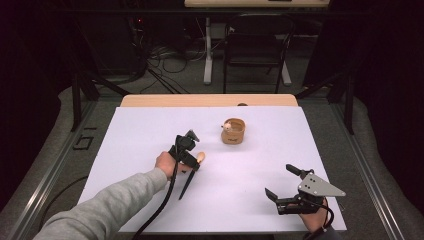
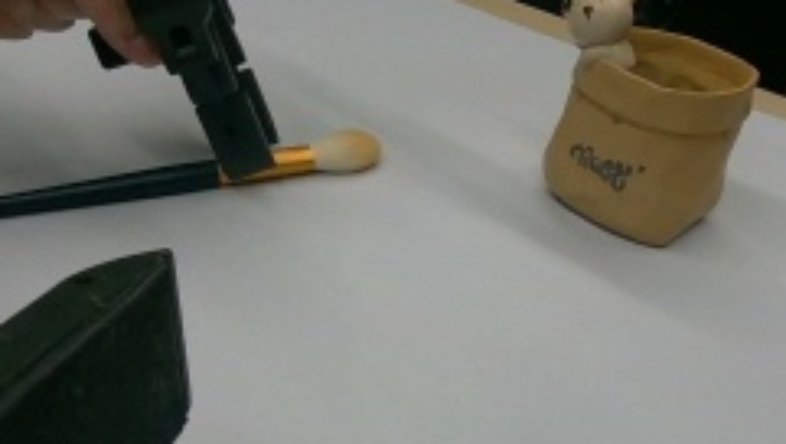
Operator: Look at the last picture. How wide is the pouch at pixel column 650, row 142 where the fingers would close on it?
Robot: Around 0.073 m across.
